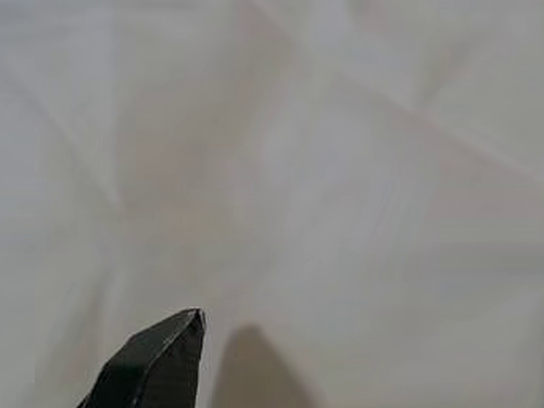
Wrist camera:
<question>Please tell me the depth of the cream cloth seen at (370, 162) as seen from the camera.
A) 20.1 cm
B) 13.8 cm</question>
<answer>B</answer>
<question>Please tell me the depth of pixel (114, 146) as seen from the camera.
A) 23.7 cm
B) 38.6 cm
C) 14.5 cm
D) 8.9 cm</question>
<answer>C</answer>
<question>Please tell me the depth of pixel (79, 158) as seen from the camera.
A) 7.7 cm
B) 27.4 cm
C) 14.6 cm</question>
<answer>C</answer>
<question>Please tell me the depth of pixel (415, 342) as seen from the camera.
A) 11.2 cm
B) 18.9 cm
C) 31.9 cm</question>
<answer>A</answer>
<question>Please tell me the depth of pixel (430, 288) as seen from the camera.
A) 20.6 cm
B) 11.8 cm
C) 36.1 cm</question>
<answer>B</answer>
